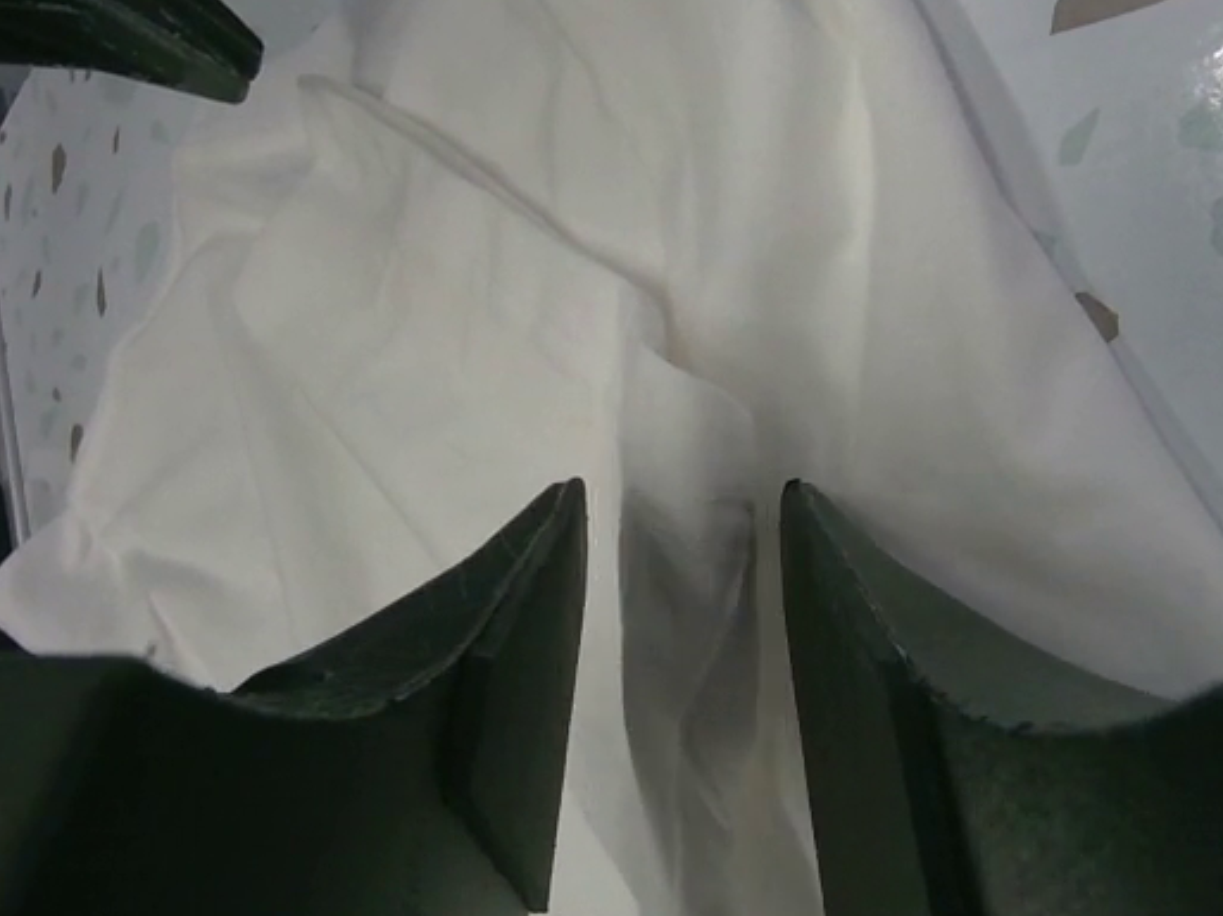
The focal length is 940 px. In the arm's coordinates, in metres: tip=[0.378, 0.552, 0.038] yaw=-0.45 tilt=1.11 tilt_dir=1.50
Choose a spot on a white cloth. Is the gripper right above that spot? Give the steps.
White cloth: at (662, 234)
Spot straight below the gripper: (696, 505)
Offset right in the image ≈ -0.010 m
Offset up in the image ≈ 0.048 m
Image right, in the arm's axes = (cos(yaw), sin(yaw)) = (cos(-0.45), sin(-0.45)) = (0.900, -0.435)
Image up, in the arm's axes = (-sin(yaw), cos(yaw)) = (0.435, 0.900)
Move = offset right × image right + offset up × image up = -0.010 × (0.900, -0.435) + 0.048 × (0.435, 0.900) = (0.012, 0.048) m
Goal = tip + move = (0.378, 0.552) + (0.012, 0.048) = (0.390, 0.600) m
Distance to move = √(0.012² + 0.048²) = 0.049 m
Lined up (within 0.02 m)? 0.049 ≥ 0.02, so no
